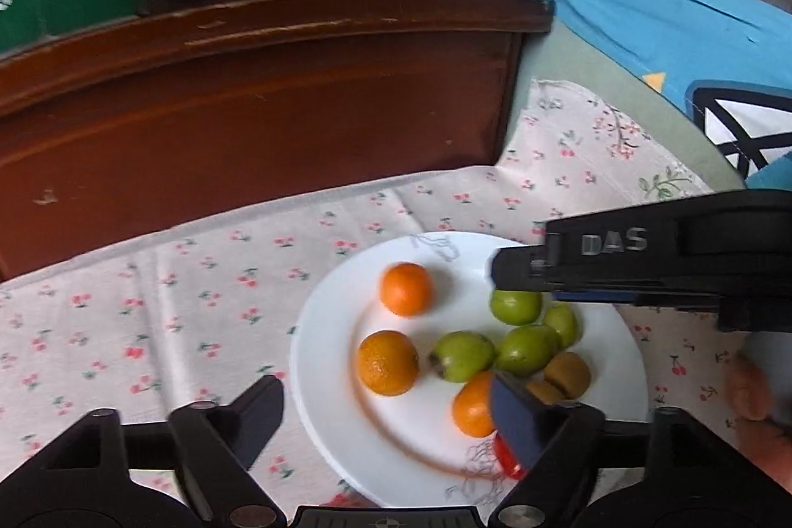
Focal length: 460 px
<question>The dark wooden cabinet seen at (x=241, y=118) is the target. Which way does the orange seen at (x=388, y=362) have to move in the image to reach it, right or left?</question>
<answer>Left</answer>
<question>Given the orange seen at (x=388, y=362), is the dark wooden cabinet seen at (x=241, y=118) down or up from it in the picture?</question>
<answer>Up</answer>
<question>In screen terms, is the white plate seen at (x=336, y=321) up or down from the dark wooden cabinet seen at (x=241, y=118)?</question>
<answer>Down</answer>
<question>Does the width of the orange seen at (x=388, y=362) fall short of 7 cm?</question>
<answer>Yes</answer>
